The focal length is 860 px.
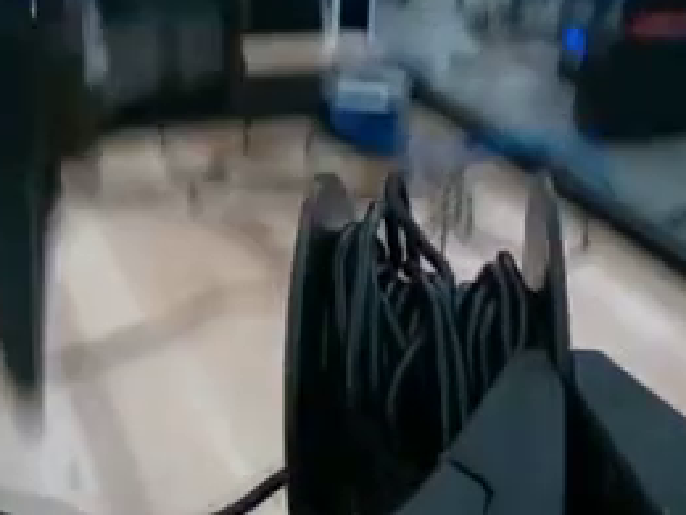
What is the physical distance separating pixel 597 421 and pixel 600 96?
2854 millimetres

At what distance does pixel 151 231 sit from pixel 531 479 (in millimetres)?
446

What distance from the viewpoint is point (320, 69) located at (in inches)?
27.63

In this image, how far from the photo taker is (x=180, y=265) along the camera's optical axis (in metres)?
0.465

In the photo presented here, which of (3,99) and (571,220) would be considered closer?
(3,99)

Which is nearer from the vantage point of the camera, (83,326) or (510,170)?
(83,326)

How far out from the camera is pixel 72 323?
1.368ft

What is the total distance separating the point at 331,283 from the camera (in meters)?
0.122

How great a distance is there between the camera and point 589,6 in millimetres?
3600

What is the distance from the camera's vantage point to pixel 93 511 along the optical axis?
1.032 feet

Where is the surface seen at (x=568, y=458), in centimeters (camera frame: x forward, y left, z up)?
(7.8, -2.1, -1.9)

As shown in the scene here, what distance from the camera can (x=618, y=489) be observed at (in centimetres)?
7.2

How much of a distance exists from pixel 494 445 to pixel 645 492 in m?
0.014

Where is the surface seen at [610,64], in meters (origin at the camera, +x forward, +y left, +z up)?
(2.700, -0.886, 0.637)

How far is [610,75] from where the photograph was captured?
8.906 ft

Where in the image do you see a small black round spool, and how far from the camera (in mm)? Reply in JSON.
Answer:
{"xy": [407, 342], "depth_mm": 119}

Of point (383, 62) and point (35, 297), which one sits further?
point (383, 62)

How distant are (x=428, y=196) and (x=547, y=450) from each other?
0.477 m
